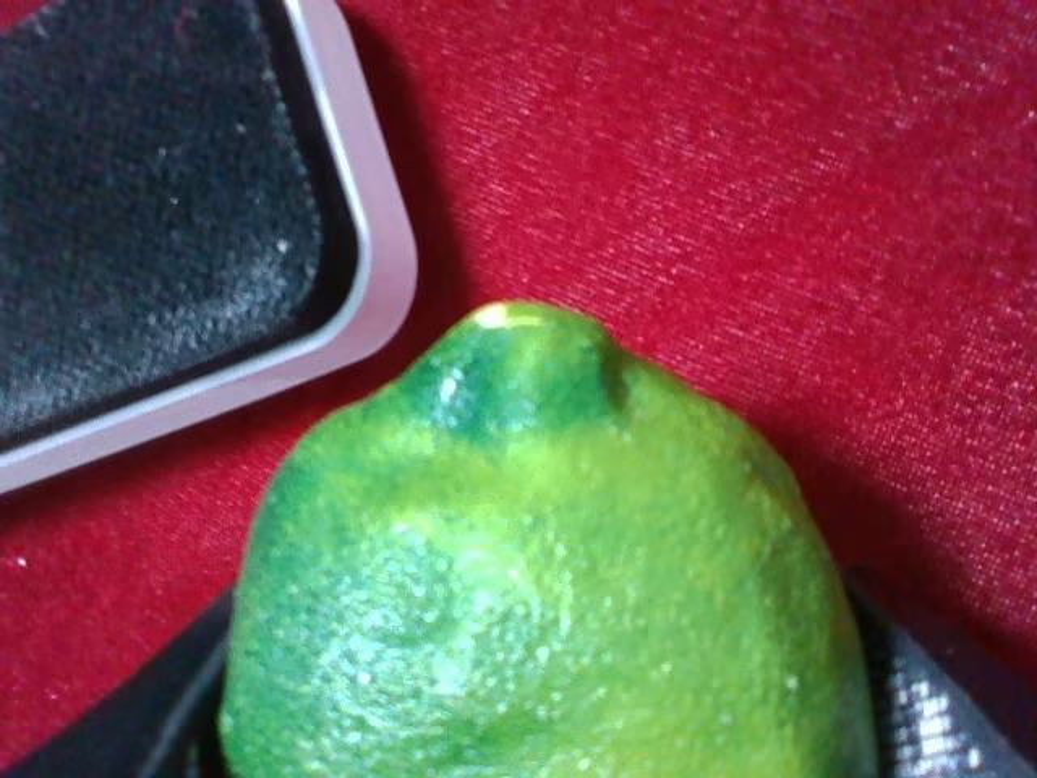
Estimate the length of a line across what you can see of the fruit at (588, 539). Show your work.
Real size: about 5.1 cm
Endpoints: (250, 539), (820, 539)
Apparent size = 820 - 250 = 570 px
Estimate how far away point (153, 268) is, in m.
0.129
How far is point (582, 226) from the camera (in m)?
0.142
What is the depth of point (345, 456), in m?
0.086
